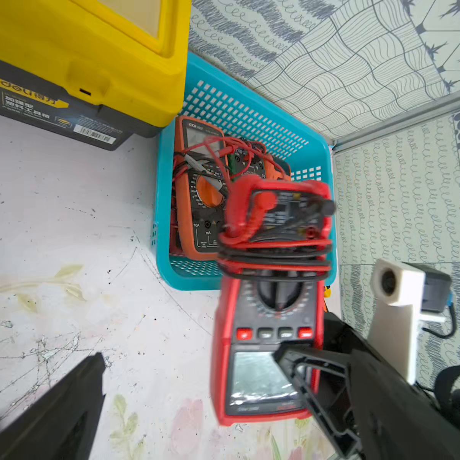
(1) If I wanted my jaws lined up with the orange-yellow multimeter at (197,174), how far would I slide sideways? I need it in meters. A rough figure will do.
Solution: Approximately 0.04 meters left.
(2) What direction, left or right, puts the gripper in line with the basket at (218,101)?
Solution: Left, judging by the image.
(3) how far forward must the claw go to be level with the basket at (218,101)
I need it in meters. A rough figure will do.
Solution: Roughly 0.35 meters.
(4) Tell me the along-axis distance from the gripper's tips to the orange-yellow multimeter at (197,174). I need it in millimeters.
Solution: Around 251 millimeters to go.
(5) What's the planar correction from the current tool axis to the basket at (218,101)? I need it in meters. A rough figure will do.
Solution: You'd move 0.01 meters left and 0.07 meters up.
